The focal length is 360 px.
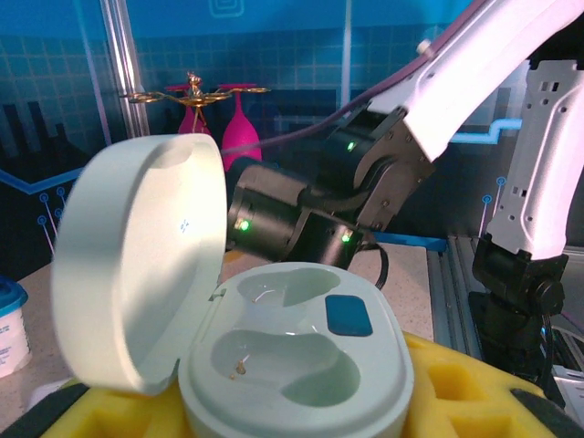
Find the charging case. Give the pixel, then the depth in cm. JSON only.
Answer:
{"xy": [301, 365], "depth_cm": 6.1}

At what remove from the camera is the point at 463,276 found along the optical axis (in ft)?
1.98

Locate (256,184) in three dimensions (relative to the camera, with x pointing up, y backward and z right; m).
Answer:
(0.023, -0.247, -0.024)

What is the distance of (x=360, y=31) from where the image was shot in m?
0.65

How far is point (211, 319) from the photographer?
0.232 feet

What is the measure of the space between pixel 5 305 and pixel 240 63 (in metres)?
0.59

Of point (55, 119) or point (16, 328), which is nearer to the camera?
point (16, 328)

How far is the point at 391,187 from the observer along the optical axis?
0.838 ft

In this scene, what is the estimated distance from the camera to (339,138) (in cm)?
28.8

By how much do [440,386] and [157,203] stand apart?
67 mm

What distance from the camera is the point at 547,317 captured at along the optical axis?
389 mm

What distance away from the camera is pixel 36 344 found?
0.48 meters

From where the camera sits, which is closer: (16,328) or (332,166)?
(332,166)

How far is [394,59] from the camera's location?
65.5 centimetres

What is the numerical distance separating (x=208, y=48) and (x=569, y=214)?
30.99 inches

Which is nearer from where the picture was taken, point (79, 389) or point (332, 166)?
point (79, 389)

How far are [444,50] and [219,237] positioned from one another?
260 millimetres

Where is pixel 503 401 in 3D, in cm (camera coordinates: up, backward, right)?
(-3.0, -5.8, 3.5)
